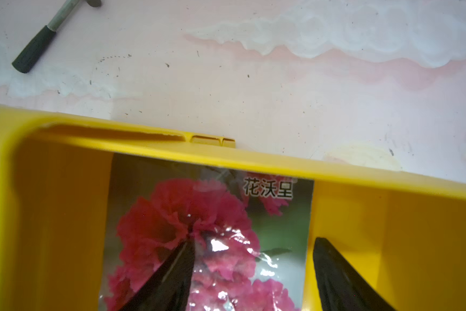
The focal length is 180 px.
**Which way is the hammer at (x=42, y=41) from the gripper, left or right?
A: right B: left**
B

**Which way in the onboard image, up or down, gets the tool pointing at the hammer at (x=42, y=41)?
A: down B: up**
B

**How far forward until the jaws are level with the hammer at (x=42, y=41)?
A: 844 mm B: 458 mm C: 248 mm D: 135 mm**
C

